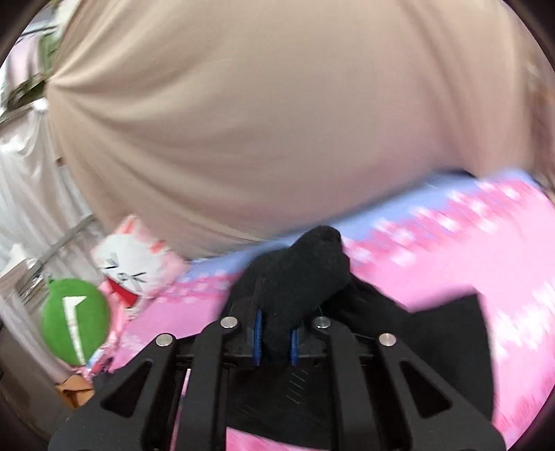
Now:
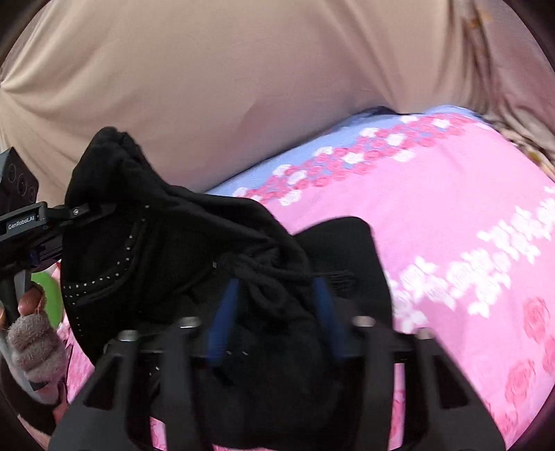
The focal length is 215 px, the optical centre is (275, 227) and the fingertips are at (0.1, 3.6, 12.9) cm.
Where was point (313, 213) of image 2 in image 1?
[430, 277]
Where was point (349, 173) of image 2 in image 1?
[449, 239]
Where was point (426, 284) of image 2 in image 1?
[505, 336]
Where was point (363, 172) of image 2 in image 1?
[460, 240]
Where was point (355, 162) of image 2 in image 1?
[452, 229]
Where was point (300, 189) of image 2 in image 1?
[411, 251]
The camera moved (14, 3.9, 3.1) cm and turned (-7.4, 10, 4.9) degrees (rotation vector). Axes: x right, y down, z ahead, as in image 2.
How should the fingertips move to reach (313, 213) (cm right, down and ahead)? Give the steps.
In image 1: (430, 277)
Lens distortion: too large to triangulate
Depth ≈ 27.5 cm
Right of the camera = (x - centre x) · depth / focal length = (313 - 275) · 27.5 / 215 = 4.9 cm
Down from the camera = (y - centre y) · depth / focal length = (213 - 227) · 27.5 / 215 = -1.8 cm
From the fingertips = (right, down, depth) - fingertips = (4.9, -1.8, 27.5) - (0.1, 3.6, 12.9) = (4.8, -5.4, 14.6) cm
Would the fingertips close on that exact spot? no
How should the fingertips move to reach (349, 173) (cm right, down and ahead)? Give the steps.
In image 1: (449, 239)
Lens distortion: too large to triangulate
Depth ≈ 30.1 cm
Right of the camera ≈ 11.0 cm
Down from the camera ≈ -8.0 cm
From the fingertips = (right, down, depth) - fingertips = (11.0, -8.0, 30.1) - (0.1, 3.6, 12.9) = (10.9, -11.6, 17.2) cm
Would the fingertips close on that exact spot? no
